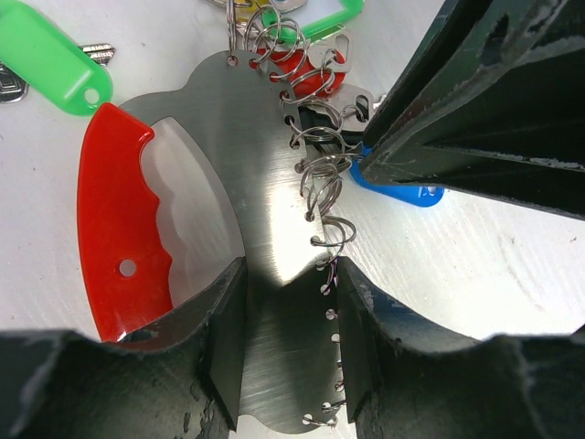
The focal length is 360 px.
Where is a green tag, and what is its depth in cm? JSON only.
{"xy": [37, 52], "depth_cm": 12.8}
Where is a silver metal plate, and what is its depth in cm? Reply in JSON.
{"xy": [226, 107], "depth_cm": 14.0}
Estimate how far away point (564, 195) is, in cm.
9.9
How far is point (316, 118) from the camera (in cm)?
15.1
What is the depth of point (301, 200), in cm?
14.5
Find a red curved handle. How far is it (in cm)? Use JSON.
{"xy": [116, 203], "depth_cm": 12.7}
